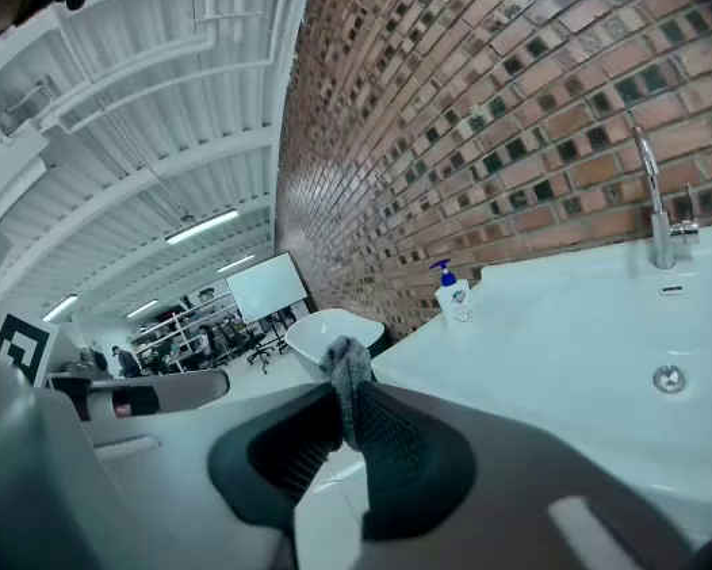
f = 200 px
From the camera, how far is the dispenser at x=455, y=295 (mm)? 399 mm.
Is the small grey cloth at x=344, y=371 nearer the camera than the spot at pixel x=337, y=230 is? Yes.
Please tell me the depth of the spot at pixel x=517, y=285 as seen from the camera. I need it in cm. 49.6 cm.
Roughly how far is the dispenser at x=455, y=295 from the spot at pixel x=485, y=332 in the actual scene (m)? 0.107 m.
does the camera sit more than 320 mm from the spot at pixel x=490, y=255 Yes.
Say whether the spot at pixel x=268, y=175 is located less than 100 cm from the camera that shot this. No.
